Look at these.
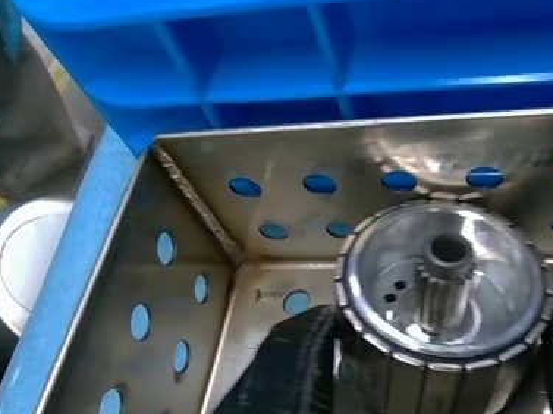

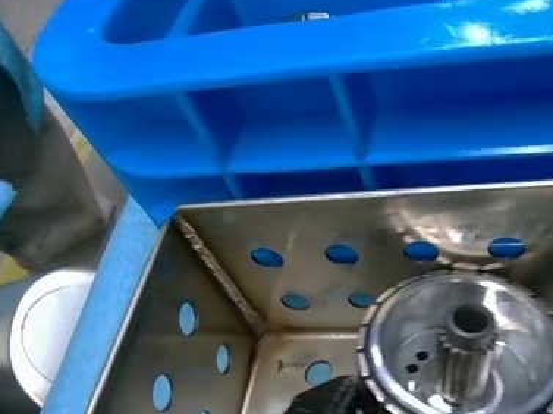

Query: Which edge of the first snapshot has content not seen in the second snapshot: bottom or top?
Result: bottom
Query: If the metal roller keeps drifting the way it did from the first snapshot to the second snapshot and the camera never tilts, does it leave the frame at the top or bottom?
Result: bottom
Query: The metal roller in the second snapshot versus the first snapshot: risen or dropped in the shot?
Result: dropped
